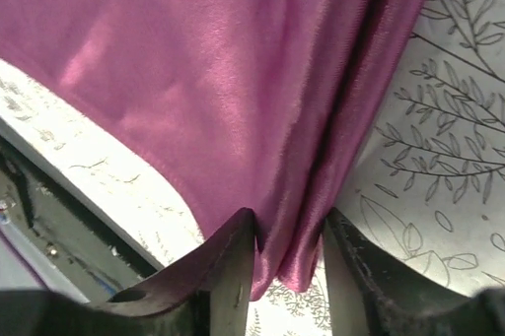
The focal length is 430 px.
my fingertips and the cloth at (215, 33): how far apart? I estimate 66 mm.
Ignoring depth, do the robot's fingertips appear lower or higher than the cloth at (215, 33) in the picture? The robot's fingertips are lower in the picture.
